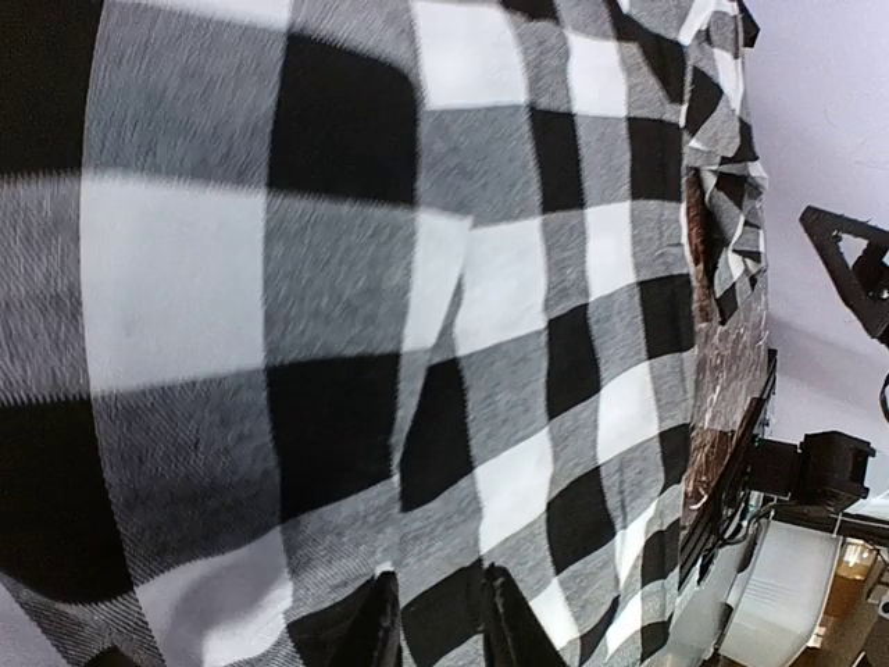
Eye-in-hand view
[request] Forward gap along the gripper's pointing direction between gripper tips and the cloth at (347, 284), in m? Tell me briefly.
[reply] Roughly 0.041 meters.
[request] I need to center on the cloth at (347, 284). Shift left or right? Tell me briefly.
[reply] Left, no doubt.
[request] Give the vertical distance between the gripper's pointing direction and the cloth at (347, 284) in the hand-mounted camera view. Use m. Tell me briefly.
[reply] That's 0.054 meters up, gripper frame.
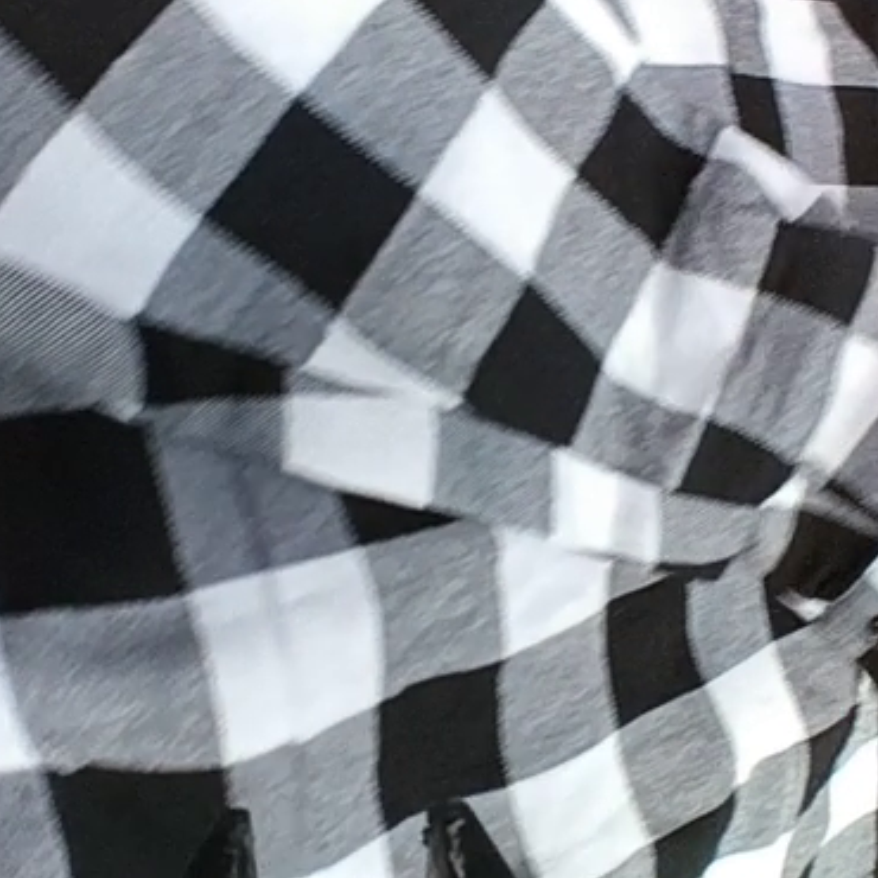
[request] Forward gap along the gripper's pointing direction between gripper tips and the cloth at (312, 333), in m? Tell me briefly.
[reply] Roughly 0.100 meters.
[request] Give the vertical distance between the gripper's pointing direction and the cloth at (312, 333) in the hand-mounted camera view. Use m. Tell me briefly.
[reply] That's 0.031 meters up, gripper frame.
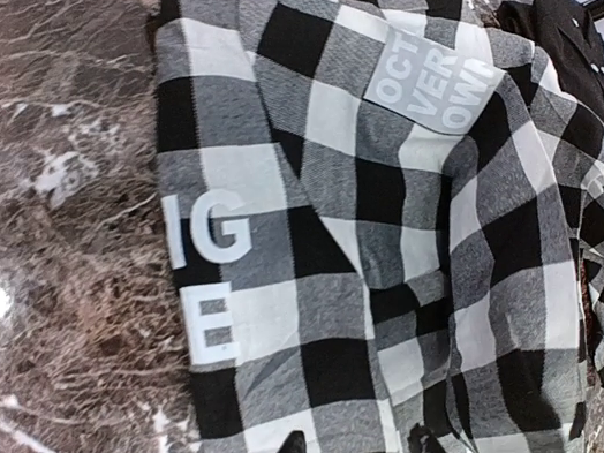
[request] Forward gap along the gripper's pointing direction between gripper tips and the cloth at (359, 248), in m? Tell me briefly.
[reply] Roughly 0.131 meters.
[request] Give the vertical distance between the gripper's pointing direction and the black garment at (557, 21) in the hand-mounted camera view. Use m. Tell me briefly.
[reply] That's 0.158 meters up, gripper frame.
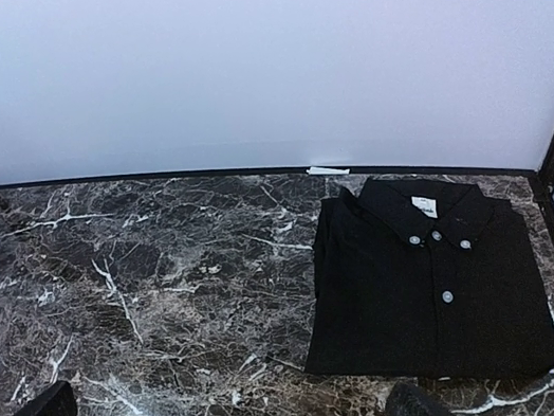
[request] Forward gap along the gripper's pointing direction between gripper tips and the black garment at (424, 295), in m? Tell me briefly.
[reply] Roughly 0.191 meters.
